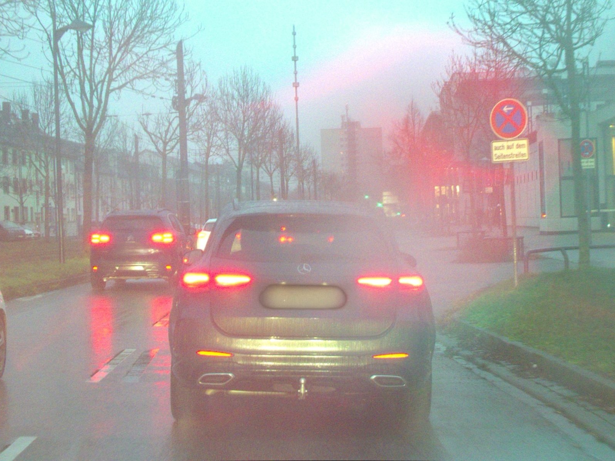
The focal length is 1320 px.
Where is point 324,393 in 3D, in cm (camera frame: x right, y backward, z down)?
(11, -836, 103)

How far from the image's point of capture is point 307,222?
868cm

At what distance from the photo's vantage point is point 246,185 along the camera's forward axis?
8.37 meters

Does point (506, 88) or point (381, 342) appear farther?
point (506, 88)

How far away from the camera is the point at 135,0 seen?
37816mm

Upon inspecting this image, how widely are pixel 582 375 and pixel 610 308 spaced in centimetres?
461

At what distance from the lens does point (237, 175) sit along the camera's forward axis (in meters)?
8.41

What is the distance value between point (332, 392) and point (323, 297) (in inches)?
24.0

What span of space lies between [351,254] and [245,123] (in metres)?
1.07

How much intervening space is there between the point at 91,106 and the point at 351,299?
95.5 ft

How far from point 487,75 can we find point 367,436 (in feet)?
39.2

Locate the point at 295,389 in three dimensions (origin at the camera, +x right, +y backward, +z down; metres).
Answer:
(-0.08, -8.39, 1.01)

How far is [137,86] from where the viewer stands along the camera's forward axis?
3731 cm

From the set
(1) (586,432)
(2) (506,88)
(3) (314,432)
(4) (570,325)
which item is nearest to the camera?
(3) (314,432)

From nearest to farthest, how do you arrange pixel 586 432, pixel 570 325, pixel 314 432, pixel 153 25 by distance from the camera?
pixel 314 432 → pixel 586 432 → pixel 570 325 → pixel 153 25

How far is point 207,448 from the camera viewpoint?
8275mm

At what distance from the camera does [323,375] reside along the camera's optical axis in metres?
8.34

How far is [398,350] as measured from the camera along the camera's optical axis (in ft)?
27.4

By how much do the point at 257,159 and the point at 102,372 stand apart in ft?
5.43

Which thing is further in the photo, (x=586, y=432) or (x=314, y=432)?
(x=586, y=432)

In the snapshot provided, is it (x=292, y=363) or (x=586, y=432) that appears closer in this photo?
(x=292, y=363)

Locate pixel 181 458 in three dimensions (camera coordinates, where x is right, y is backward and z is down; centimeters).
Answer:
(-79, -825, 142)

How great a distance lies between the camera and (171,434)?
8.25 metres
